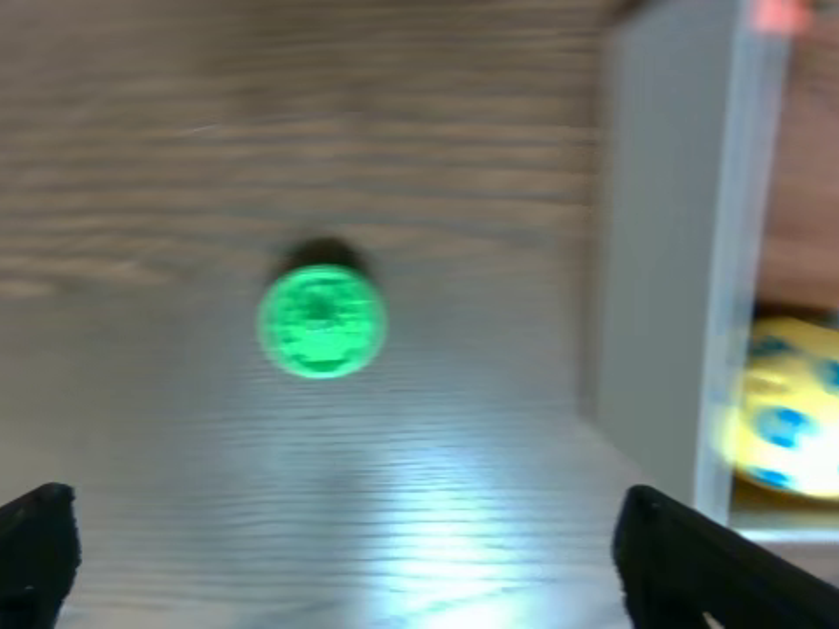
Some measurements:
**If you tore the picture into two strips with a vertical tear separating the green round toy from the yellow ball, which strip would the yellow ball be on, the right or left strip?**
right

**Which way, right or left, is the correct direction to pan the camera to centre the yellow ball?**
right

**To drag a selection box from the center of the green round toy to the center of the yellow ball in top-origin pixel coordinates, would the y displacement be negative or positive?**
positive

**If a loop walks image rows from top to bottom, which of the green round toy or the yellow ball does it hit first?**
the green round toy

